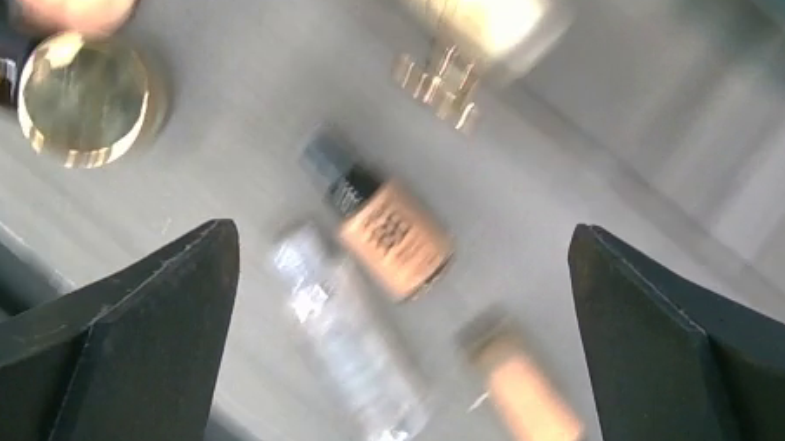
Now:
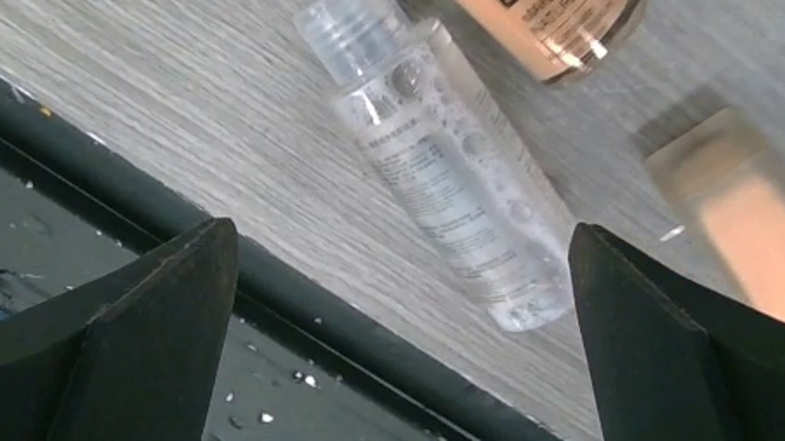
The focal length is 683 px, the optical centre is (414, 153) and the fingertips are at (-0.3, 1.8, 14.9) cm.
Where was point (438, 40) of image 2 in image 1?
[347, 267]
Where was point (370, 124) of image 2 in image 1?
[305, 314]
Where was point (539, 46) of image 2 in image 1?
[401, 273]
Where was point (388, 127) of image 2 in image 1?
[316, 315]
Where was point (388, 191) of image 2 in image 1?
[306, 363]
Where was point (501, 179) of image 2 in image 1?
[380, 348]
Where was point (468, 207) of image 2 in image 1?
[360, 364]
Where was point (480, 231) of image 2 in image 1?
[366, 381]
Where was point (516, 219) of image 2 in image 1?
[388, 373]
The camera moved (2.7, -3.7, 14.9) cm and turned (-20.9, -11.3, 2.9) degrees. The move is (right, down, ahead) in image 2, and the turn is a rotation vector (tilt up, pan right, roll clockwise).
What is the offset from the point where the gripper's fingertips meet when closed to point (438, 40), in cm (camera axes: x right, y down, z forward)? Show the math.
In image 1: (347, 267)
Lens distortion: small
Without the rotation = (347, 267) rotated by (20.9, 11.3, -2.9) degrees = (483, 14)
Parallax in x = 483 - 438 = 45 px
Pixels from centre = 483 - 414 = 69 px
Depth = (focal length * move right - pixels from centre * move ahead) / parallax = (683 * 2.7 - 69 * 14.9) / 45 = (1844.1 - 1028.1) / 45 = 816 / 45 = 18.1 cm
Right of the camera = (x - centre x) * depth / focal length = (438 - 414) * 18.1 / 683 = 0.6 cm
Down from the camera = (y - centre y) * depth / focal length = (40 - 153) * 18.1 / 683 = -3.0 cm
Offset = (right, down, depth) - fingertips = (0.6, -3.0, 18.1) - (-0.3, 1.8, 14.9) = (0.9, -4.8, 3.2) cm
If I closed now, would that point be between the fingertips? no
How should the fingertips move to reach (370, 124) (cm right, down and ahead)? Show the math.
In image 1: (305, 314)
Lens distortion: small
Without the rotation = (305, 314) rotated by (20.9, 11.3, -2.9) degrees = (445, 62)
Parallax in x = 445 - 370 = 75 px
Pixels from centre = 445 - 414 = 31 px
Depth = (focal length * move right - pixels from centre * move ahead) / parallax = (683 * 2.7 - 31 * 14.9) / 75 = (1844.1 - 461.9) / 75 = 1382.2 / 75 = 18.4 cm
Right of the camera = (x - centre x) * depth / focal length = (370 - 414) * 18.4 / 683 = -1.2 cm
Down from the camera = (y - centre y) * depth / focal length = (124 - 153) * 18.4 / 683 = -0.8 cm
Offset = (right, down, depth) - fingertips = (-1.2, -0.8, 18.4) - (-0.3, 1.8, 14.9) = (-0.9, -2.6, 3.5) cm
If I closed now, would that point be between the fingertips? no
